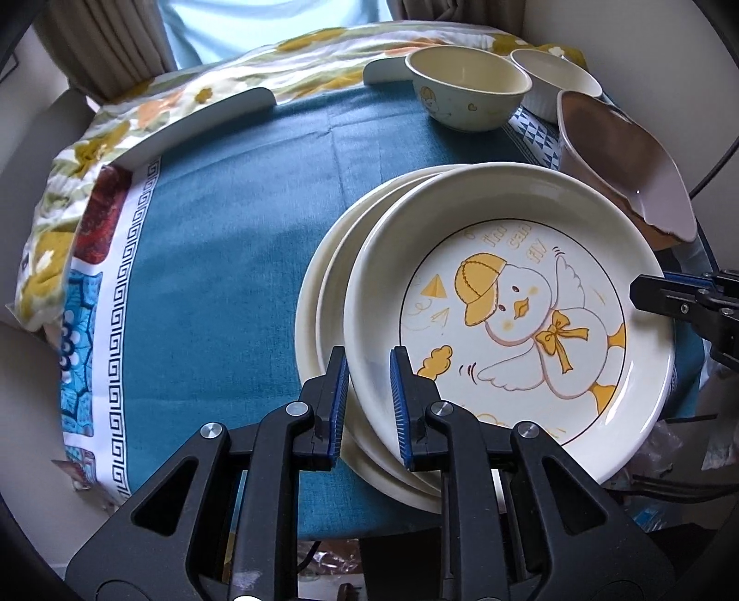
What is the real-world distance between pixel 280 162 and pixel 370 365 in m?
0.211

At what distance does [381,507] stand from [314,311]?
4.63 inches

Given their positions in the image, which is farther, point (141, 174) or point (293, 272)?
point (141, 174)

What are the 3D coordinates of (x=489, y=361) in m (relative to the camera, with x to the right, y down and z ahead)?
(0.055, 0.035, 0.119)

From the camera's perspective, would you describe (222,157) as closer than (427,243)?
No

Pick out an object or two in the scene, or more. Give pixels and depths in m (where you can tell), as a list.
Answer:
- duck-print cream bowl (467, 93): 0.167 m
- mauve plastic basin (619, 157)
- teal cloth (231, 231): 0.211 m
- white bowl (554, 79): 0.225 m
- yellow-capped duck drawing (508, 301): 0.130 m
- flowered quilt (93, 139)

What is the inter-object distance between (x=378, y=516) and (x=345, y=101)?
0.364 m

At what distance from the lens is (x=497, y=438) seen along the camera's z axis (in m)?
0.065

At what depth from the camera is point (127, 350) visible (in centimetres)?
17.5

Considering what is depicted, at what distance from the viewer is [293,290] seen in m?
0.185

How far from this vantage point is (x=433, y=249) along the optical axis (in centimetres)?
14.9

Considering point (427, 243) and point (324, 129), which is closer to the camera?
point (427, 243)

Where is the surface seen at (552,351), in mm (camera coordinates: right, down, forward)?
(88, 32, 115)

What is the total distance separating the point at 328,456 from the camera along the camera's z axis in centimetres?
6.5

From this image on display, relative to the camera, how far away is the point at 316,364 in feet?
0.398

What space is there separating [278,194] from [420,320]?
0.162m

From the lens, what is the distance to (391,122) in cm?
24.8

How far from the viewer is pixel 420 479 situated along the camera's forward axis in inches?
3.37
